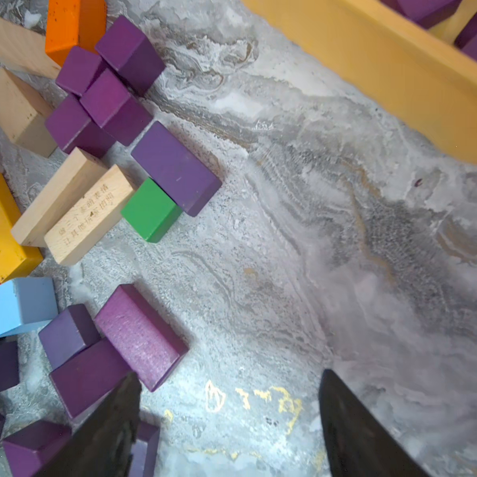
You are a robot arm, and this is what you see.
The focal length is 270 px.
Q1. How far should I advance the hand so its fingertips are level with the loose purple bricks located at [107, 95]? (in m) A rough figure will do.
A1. About 0.13 meters

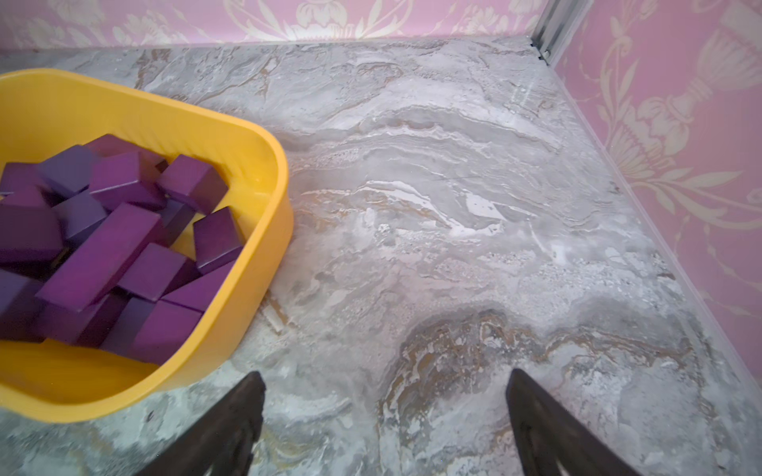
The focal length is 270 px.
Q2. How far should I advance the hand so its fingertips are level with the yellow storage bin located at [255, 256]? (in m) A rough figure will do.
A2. About 0.06 meters

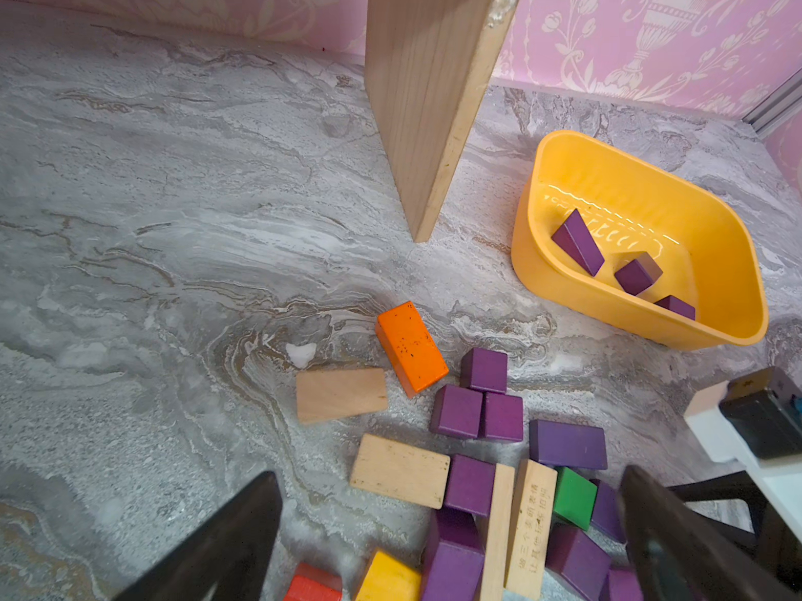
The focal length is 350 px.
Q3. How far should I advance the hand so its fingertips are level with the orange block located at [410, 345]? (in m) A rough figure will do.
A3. About 0.15 meters

